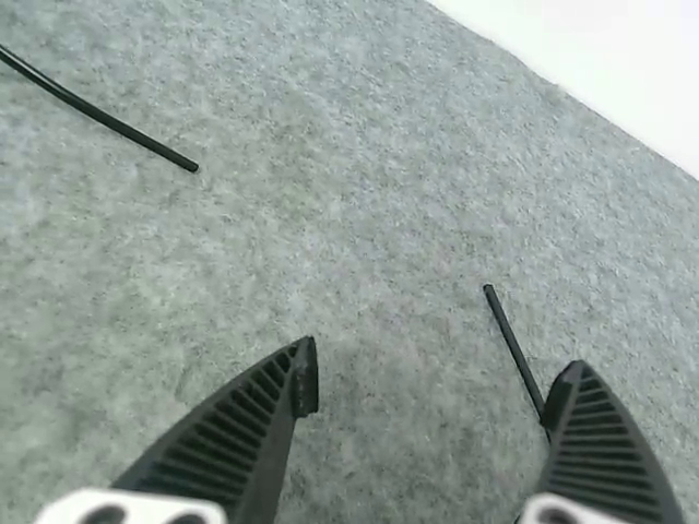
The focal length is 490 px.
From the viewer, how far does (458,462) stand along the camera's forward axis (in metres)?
0.200

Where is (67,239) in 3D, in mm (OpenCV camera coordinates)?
(-102, -8, 173)

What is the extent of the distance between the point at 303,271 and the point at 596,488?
14.6 cm

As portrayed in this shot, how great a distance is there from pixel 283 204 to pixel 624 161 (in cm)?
28.4

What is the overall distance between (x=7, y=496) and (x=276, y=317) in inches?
3.85

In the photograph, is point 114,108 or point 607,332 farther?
point 607,332

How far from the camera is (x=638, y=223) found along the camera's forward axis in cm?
34.2

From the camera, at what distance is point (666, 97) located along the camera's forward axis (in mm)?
385

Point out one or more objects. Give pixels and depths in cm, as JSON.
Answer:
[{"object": "white wall", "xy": [611, 66], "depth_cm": 37.6}, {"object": "grey felt-covered bench", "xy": [360, 197], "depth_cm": 24.2}]

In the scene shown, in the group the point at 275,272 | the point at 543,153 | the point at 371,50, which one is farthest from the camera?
the point at 543,153

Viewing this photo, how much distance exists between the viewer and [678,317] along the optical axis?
0.313 meters

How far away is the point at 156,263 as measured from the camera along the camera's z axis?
183 mm

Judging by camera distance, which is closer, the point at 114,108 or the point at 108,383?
the point at 108,383

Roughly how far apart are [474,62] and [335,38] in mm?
108

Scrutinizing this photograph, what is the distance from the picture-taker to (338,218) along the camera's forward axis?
229mm

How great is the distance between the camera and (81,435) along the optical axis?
0.489 feet

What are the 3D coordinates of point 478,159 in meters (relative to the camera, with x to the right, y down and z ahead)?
(0.072, -0.062, 0.296)

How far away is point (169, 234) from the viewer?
0.190 m
